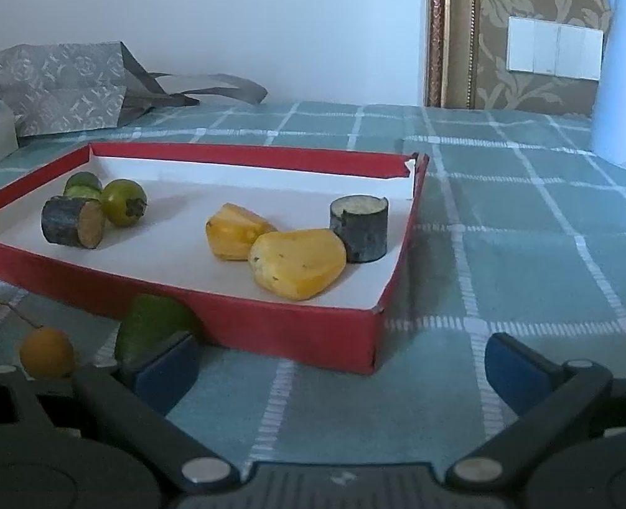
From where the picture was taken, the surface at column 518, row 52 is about 0.634 m away.
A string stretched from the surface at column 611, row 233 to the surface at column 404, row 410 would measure 0.234 m.
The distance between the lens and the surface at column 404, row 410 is 0.178 m.
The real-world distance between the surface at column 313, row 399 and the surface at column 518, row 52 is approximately 0.670 m.
